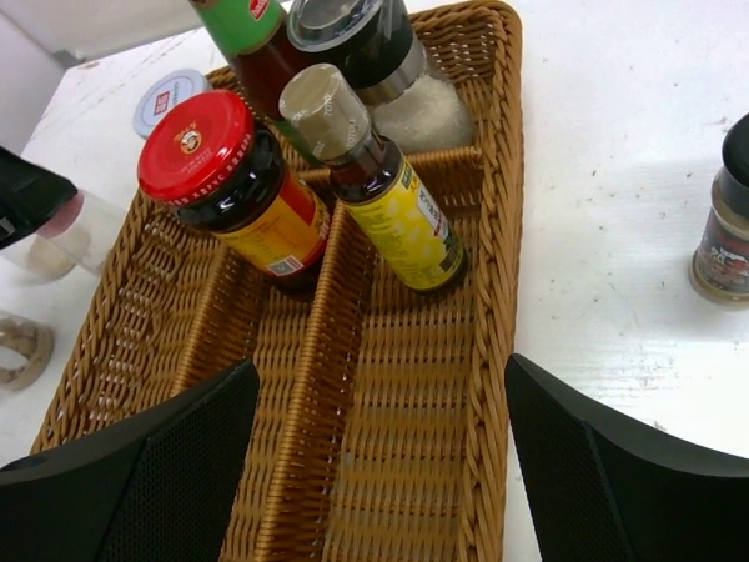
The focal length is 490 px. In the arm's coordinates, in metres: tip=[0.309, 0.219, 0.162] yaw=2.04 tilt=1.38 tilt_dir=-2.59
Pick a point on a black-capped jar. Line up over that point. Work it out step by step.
Black-capped jar: at (748, 206)
Where the gripper would land: (460, 429)
Error right in the image ≈ 0.125 m
Error up in the image ≈ 0.063 m
Image right, in the arm's axes = (cos(yaw), sin(yaw)) = (cos(2.04), sin(2.04)) = (-0.452, 0.892)
Image up, in the arm's axes = (-sin(yaw), cos(yaw)) = (-0.892, -0.452)
Move = error right · image right + error up · image up = 0.125 · (-0.452, 0.892) + 0.063 · (-0.892, -0.452) = (-0.113, 0.083) m
Target = tip + move = (0.309, 0.219) + (-0.113, 0.083) = (0.196, 0.302) m
Distance to move = √((-0.113)² + 0.083²) = 0.140 m
Already lined up (within 0.02 m)? 0.140 ≥ 0.02, so no
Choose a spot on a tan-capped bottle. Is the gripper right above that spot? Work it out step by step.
Tan-capped bottle: at (370, 174)
Where the gripper would land: (460, 429)
Error right in the image ≈ -0.014 m
Error up in the image ≈ 0.099 m
Image right, in the arm's axes = (cos(yaw), sin(yaw)) = (cos(2.04), sin(2.04)) = (-0.452, 0.892)
Image up, in the arm's axes = (-sin(yaw), cos(yaw)) = (-0.892, -0.452)
Move = error right · image right + error up · image up = -0.014 · (-0.452, 0.892) + 0.099 · (-0.892, -0.452) = (-0.082, -0.057) m
Target = tip + move = (0.309, 0.219) + (-0.082, -0.057) = (0.227, 0.162) m
Distance to move = √((-0.082)² + (-0.057)²) = 0.100 m
Lined up (within 0.02 m)? 0.100 ≥ 0.02, so no
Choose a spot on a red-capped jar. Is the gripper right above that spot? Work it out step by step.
Red-capped jar: at (232, 181)
Where the gripper would land: (460, 429)
Error right in the image ≈ -0.081 m
Error up in the image ≈ 0.108 m
Image right, in the arm's axes = (cos(yaw), sin(yaw)) = (cos(2.04), sin(2.04)) = (-0.452, 0.892)
Image up, in the arm's axes = (-sin(yaw), cos(yaw)) = (-0.892, -0.452)
Move = error right · image right + error up · image up = -0.081 · (-0.452, 0.892) + 0.108 · (-0.892, -0.452) = (-0.060, -0.121) m
Target = tip + move = (0.309, 0.219) + (-0.060, -0.121) = (0.249, 0.098) m
Distance to move = √((-0.060)² + (-0.121)²) = 0.135 m
Lined up (within 0.02 m)? 0.135 ≥ 0.02, so no
